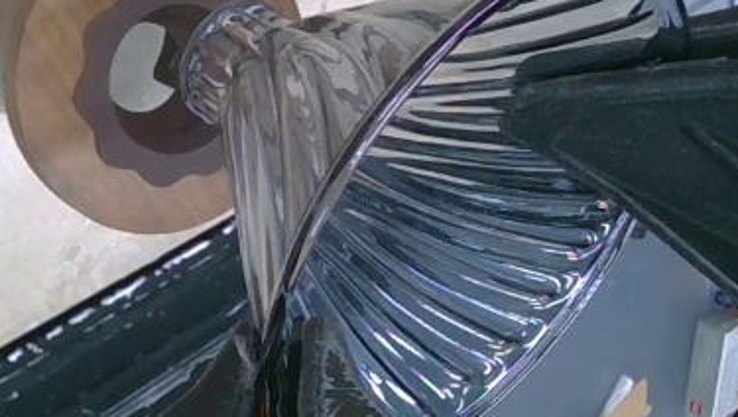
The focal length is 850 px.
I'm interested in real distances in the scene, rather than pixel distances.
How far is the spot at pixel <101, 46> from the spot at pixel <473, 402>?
142 mm
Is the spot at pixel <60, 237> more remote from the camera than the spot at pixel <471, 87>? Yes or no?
yes
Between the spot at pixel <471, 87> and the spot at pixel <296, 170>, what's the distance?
45 mm
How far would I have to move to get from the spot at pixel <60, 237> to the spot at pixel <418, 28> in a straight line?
289 mm
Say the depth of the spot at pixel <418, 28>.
163 mm
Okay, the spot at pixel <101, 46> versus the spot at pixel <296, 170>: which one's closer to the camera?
the spot at pixel <296, 170>
